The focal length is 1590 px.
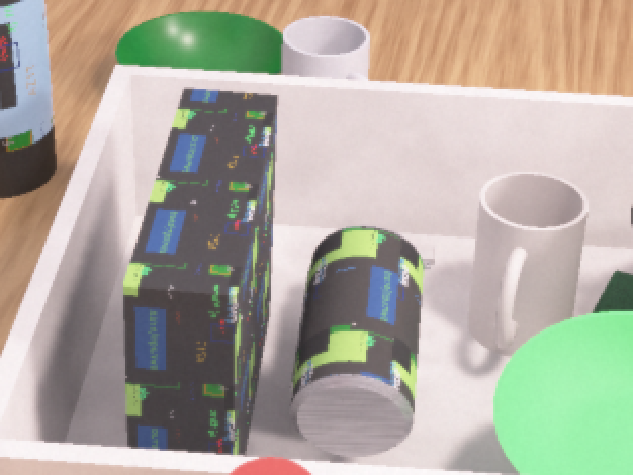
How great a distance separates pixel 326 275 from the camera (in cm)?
89.1

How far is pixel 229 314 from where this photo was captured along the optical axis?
0.812 metres

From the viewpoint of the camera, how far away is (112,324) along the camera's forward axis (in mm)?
1055

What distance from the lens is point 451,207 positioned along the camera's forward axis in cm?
113.6

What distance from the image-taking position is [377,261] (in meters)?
0.890

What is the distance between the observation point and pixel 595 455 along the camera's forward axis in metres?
0.884

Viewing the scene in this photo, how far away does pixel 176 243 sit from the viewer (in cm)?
83.9
